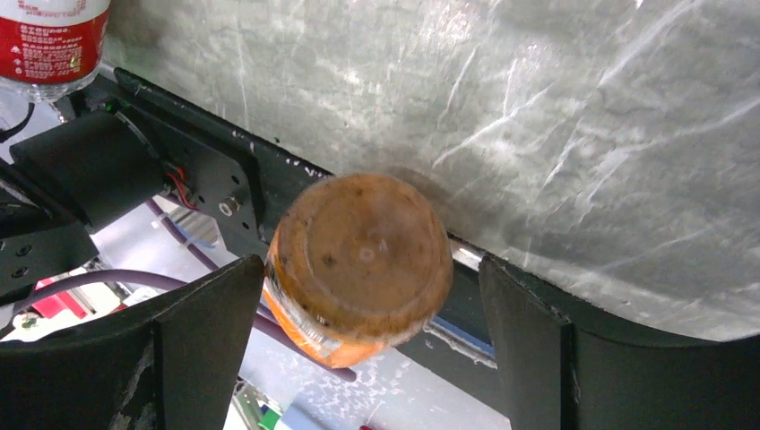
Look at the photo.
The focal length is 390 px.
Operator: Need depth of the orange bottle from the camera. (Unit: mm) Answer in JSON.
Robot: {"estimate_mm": 141}
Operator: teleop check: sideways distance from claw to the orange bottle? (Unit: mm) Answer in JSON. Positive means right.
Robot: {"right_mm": -4}
